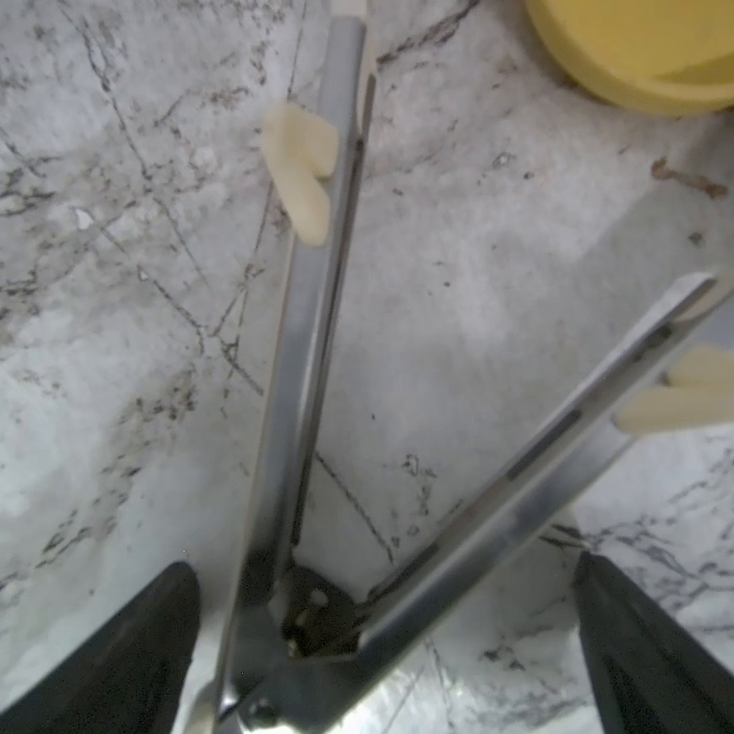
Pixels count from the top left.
Prompt: If the hand keeps moving straight where it points, how far until the fingertips are level with the yellow tray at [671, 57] (mm)?
Response: 44 mm

Prompt: Left or right: which way must the jaws travel to line up with the yellow tray?
Response: right

Prompt: camera image wise should i go up or down to be aiming at the yellow tray
Response: up

